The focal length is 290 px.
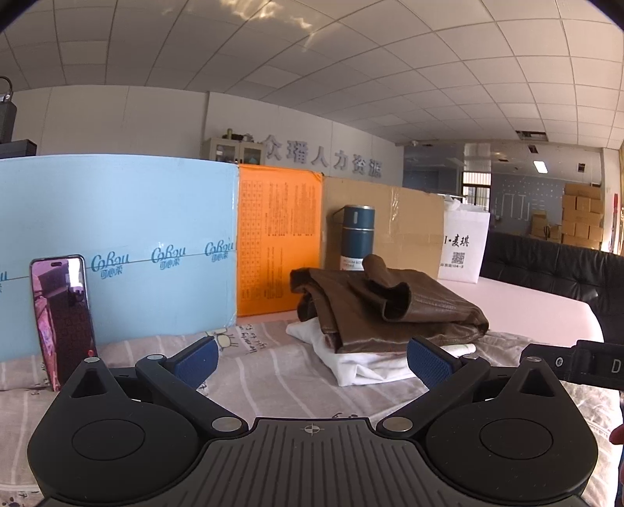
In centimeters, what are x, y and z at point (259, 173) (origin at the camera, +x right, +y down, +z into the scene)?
(-9.9, -17.5, 50.8)

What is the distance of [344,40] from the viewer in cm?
215.0

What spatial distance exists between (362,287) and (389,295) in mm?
59

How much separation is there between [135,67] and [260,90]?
177.3cm

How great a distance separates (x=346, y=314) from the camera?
346 millimetres

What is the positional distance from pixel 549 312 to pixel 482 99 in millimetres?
3559

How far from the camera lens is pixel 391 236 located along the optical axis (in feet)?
2.295

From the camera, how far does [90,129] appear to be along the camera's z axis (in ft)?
8.348

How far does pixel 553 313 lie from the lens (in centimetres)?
58.6

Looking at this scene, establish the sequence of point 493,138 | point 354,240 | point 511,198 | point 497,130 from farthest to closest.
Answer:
1. point 511,198
2. point 493,138
3. point 497,130
4. point 354,240

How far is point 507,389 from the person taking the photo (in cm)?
6.7

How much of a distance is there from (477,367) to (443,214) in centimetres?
78.0

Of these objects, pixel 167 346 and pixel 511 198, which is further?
pixel 511 198

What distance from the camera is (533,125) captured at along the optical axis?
299.2cm

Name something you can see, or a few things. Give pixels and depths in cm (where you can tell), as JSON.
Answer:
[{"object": "folded brown leather garment", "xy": [385, 308], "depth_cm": 34.9}, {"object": "orange board", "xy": [279, 241], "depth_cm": 55.6}, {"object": "folded white garment", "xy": [362, 360]}, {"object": "blue flask", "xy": [357, 238], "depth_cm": 56.6}, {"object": "phone", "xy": [62, 316]}, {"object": "blue board", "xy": [116, 241], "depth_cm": 30.4}]

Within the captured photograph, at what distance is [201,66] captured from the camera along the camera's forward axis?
2602 mm

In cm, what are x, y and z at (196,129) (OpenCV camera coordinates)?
(-162.2, -193.7, 348.1)
